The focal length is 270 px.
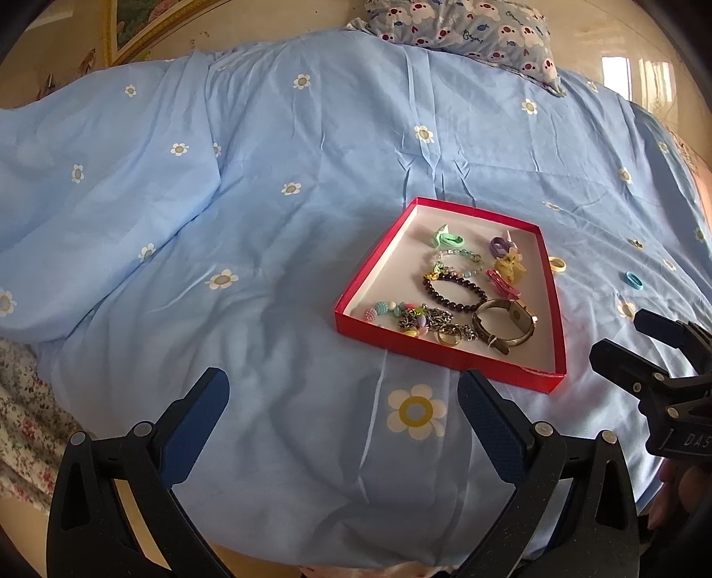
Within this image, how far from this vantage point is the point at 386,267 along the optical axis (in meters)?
0.323

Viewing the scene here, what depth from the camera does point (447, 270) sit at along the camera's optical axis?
305 millimetres

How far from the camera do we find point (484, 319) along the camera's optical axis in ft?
0.803

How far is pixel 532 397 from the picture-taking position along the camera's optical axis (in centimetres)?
17.2

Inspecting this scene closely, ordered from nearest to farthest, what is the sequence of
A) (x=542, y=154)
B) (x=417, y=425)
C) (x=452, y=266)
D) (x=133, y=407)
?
(x=417, y=425) < (x=133, y=407) < (x=452, y=266) < (x=542, y=154)

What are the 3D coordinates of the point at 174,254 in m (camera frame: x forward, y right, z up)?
(0.455, -0.324, 0.072)

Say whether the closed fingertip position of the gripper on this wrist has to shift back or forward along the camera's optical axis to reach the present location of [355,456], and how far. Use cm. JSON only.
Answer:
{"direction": "forward", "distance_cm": 4.7}

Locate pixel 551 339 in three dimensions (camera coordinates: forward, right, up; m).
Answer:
(0.207, 0.202, -0.045)

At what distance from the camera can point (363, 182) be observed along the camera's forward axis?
559mm

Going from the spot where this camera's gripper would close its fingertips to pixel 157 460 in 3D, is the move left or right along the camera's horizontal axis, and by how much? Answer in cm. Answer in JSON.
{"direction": "left", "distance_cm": 5.0}

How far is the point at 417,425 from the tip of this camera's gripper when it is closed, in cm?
9.8

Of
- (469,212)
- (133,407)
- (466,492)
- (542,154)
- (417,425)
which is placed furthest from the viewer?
(542,154)

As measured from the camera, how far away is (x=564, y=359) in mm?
170

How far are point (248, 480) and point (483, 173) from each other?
662 mm

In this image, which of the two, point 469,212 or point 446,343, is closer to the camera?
point 446,343

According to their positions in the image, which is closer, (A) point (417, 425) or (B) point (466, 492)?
(B) point (466, 492)

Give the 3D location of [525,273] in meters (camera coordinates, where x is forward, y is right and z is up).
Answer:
(0.280, 0.222, 0.023)

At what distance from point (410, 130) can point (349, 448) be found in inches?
23.35

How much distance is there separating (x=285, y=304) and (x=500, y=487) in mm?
282

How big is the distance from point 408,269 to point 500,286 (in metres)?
0.112

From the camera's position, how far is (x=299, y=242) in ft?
1.380

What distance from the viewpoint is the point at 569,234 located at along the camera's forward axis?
336 mm

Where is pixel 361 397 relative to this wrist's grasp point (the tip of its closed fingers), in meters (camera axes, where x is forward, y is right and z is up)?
(0.079, 0.015, -0.050)

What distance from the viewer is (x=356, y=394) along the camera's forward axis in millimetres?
213

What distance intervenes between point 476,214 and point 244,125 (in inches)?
24.22

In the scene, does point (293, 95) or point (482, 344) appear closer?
point (482, 344)

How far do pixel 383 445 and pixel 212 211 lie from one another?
61.6 cm
